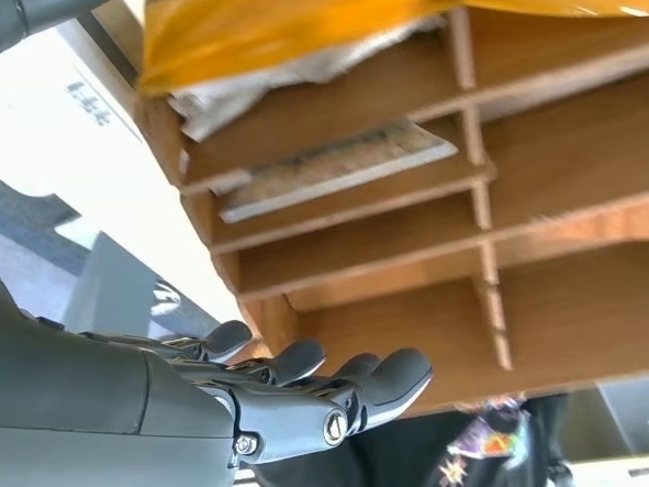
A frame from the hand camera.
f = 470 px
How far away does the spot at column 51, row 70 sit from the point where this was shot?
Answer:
Approx. 17.8 cm
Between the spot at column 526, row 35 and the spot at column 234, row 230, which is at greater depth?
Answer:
The spot at column 234, row 230
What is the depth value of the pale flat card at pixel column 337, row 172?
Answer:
Approx. 16.3 cm
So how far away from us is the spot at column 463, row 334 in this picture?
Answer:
Approx. 23.7 cm
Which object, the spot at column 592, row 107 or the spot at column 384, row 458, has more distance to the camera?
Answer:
The spot at column 384, row 458
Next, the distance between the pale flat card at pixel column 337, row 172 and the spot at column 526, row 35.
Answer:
Approx. 7.1 cm
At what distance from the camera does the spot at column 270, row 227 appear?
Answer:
Approx. 17.7 cm
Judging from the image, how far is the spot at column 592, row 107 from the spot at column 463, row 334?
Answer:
Approx. 11.3 cm
